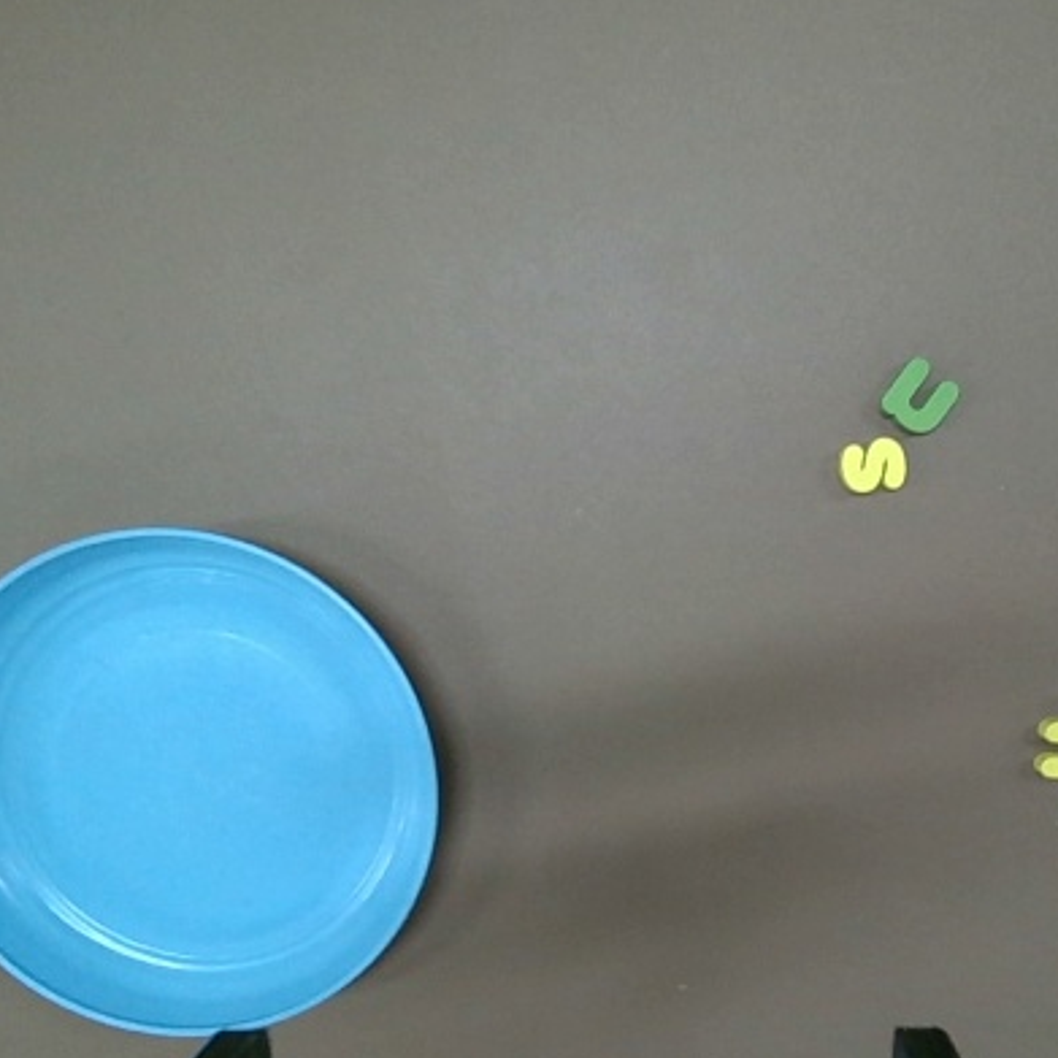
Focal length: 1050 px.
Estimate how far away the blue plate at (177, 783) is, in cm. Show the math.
Physical size ≈ 19.6 cm
Opposite edges: (174, 531), (174, 1032)
Size in pixels = 1032 − 531 = 501 px
Distance = focal length × physical size / size in pixels = 1050 × 19.6 / 501 = 41.1 cm
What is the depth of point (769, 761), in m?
0.423
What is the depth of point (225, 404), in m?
0.398
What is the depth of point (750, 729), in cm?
42.1
